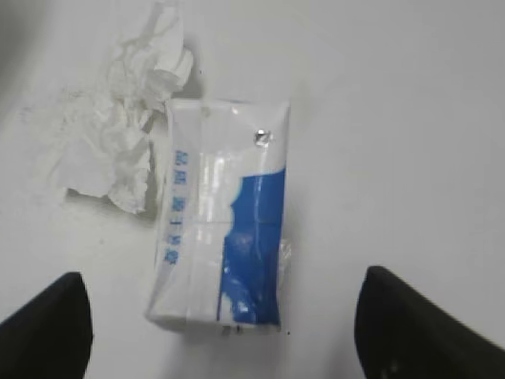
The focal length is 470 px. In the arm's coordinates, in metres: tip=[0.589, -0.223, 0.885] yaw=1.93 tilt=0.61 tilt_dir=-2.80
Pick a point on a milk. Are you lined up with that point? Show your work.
Milk: at (220, 229)
Where the gripper would land if it went straight down: (227, 310)
Offset right in the picture ≈ -0.002 m
Offset up in the picture ≈ 0.019 m
Picture right, in the arm's axes = (cos(yaw), sin(yaw)) = (cos(1.93), sin(1.93)) = (-0.352, 0.936)
Picture up, in the arm's axes = (-sin(yaw), cos(yaw)) = (-0.936, -0.352)
Move = offset right · picture right + offset up · picture up = -0.002 · (-0.352, 0.936) + 0.019 · (-0.936, -0.352) = (-0.017, -0.009) m
New position = tip + move = (0.589, -0.223) + (-0.017, -0.009) = (0.572, -0.232) m
Distance to move = √((-0.017)² + (-0.009)²) = 0.019 m
Lined up (within 0.02 m)? 0.019 < 0.02, so yes
